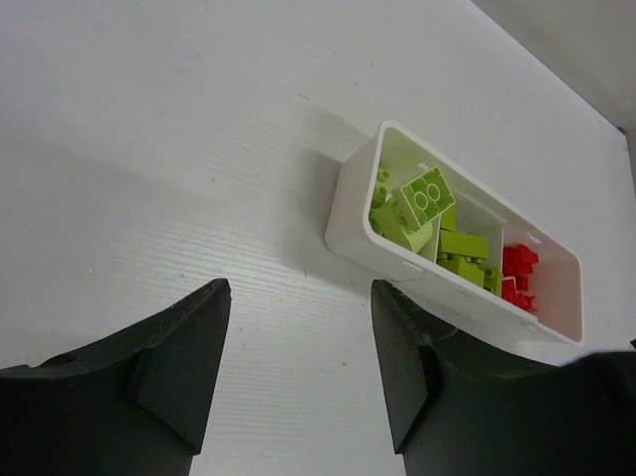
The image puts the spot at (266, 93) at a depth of thirty-one centimetres.
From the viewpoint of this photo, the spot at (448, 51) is forty-seven centimetres away.
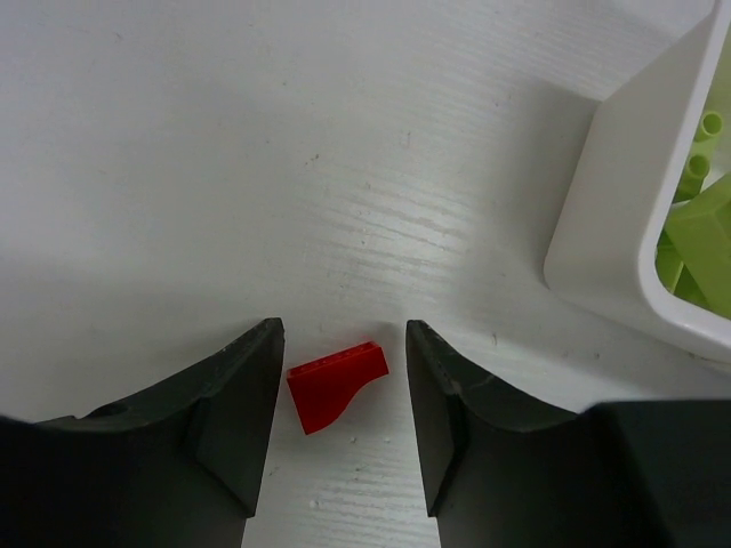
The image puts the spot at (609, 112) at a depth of sixteen centimetres.
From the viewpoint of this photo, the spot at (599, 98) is eighteen centimetres away.
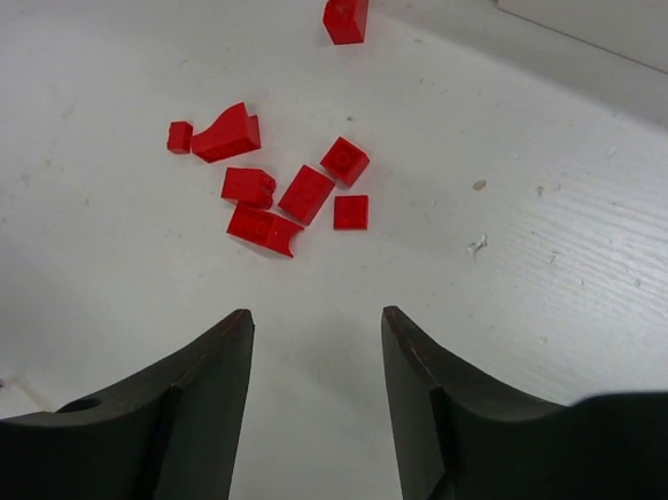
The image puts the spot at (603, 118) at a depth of nineteen centimetres.
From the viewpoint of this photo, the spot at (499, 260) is nineteen centimetres away.
